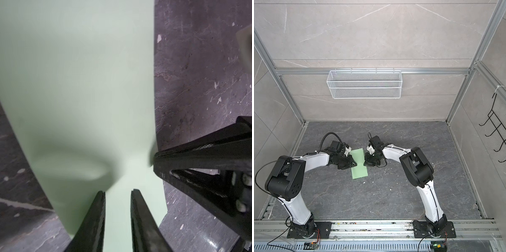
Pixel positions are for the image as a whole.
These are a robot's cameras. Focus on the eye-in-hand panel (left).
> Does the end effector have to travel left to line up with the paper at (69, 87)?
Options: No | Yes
Yes
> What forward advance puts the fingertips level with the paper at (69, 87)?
1.9 cm
